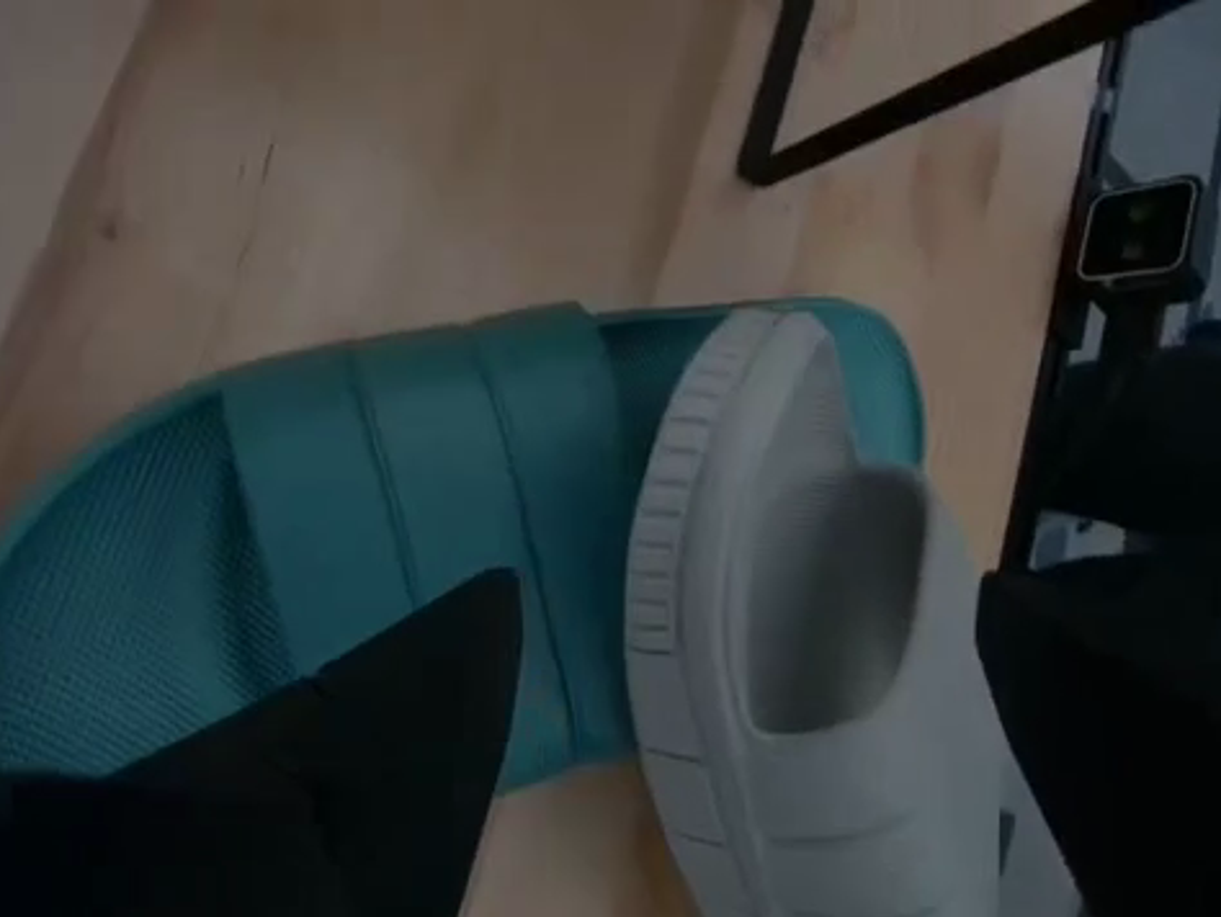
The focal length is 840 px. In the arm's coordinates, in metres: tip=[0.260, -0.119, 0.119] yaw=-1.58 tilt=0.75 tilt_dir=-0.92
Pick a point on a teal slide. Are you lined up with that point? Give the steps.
Teal slide: pixel (369, 467)
Spot straight below the gripper: (605, 601)
Error right in the picture ≈ -0.026 m
Error up in the picture ≈ 0.024 m
Picture right, in the arm's axes = (cos(yaw), sin(yaw)) = (cos(-1.58), sin(-1.58)) = (-0.009, -1.000)
Picture up, in the arm's axes = (-sin(yaw), cos(yaw)) = (1.000, -0.009)
Move = error right * picture right + error up * picture up = -0.026 * (-0.009, -1.000) + 0.024 * (1.000, -0.009) = (0.024, 0.026) m
New position = tip + move = (0.260, -0.119) + (0.024, 0.026) = (0.284, -0.093) m
Length of the move = sqrt(0.024^2 + 0.026^2) = 0.035 m
Lined up (within 0.02 m)? 0.035 >= 0.02, so no
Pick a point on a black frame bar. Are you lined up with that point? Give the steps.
Black frame bar: pixel (786, 163)
Spot straight below the gripper: (605, 601)
Error right in the picture ≈ 0.101 m
Error up in the picture ≈ 0.126 m
Picture right, in the arm's axes = (cos(yaw), sin(yaw)) = (cos(-1.58), sin(-1.58)) = (-0.009, -1.000)
Picture up, in the arm's axes = (-sin(yaw), cos(yaw)) = (1.000, -0.009)
Move = error right * picture right + error up * picture up = 0.101 * (-0.009, -1.000) + 0.126 * (1.000, -0.009) = (0.125, -0.102) m
New position = tip + move = (0.260, -0.119) + (0.125, -0.102) = (0.385, -0.221) m
Length of the move = sqrt(0.125^2 + (-0.102)^2) = 0.161 m
Lined up (within 0.02 m)? 0.161 >= 0.02, so no
